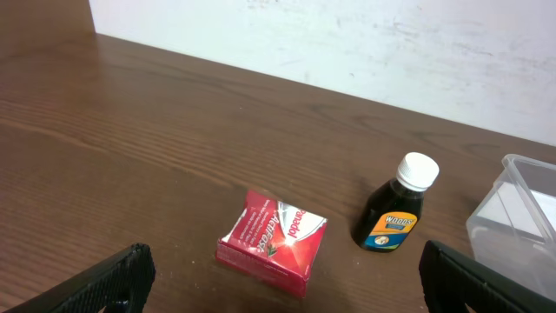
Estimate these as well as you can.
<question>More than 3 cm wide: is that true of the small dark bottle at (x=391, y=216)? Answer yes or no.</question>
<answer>yes</answer>
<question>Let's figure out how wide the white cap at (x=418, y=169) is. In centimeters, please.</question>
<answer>approx. 3.0 cm</answer>
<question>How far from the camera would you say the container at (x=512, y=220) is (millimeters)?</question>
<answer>approx. 269 mm</answer>
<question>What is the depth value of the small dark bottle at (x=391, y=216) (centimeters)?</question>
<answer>approx. 26.2 cm</answer>
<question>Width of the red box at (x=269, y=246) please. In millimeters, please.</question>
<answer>approx. 75 mm</answer>
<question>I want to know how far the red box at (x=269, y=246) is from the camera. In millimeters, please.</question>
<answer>approx. 243 mm</answer>
